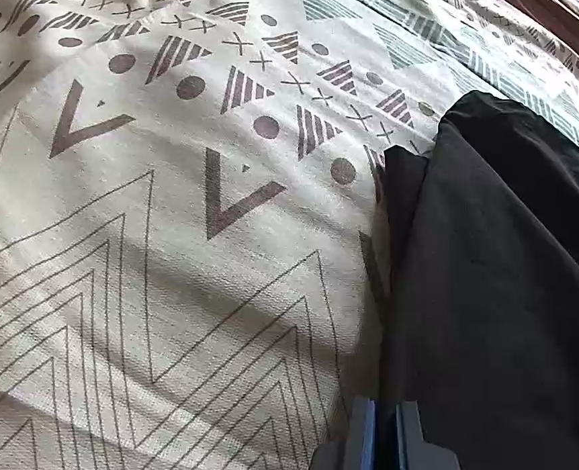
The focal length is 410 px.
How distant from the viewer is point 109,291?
13.7 centimetres

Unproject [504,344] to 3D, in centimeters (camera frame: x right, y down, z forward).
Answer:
(9.3, 4.7, 15.9)

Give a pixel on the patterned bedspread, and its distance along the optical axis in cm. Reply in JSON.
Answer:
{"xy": [115, 256], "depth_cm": 14.4}

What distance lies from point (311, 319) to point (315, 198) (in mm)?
59

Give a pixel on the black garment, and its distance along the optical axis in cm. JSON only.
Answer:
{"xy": [552, 337], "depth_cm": 16.7}

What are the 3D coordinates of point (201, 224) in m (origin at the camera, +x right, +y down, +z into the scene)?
(-0.035, -0.005, 0.163)

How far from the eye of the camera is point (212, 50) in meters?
0.221

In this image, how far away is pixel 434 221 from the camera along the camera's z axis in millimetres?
185

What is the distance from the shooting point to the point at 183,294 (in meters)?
0.146

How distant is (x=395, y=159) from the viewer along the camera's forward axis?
0.712ft

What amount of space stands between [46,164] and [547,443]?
0.243 metres

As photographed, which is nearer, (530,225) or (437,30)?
(530,225)

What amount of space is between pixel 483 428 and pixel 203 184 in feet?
0.496

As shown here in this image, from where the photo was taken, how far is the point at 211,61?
215mm

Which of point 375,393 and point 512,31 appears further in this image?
point 512,31

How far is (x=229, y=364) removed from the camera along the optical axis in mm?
139

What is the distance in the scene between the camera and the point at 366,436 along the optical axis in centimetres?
8.8

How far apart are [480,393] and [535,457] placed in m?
0.041

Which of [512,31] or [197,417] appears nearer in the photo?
[197,417]
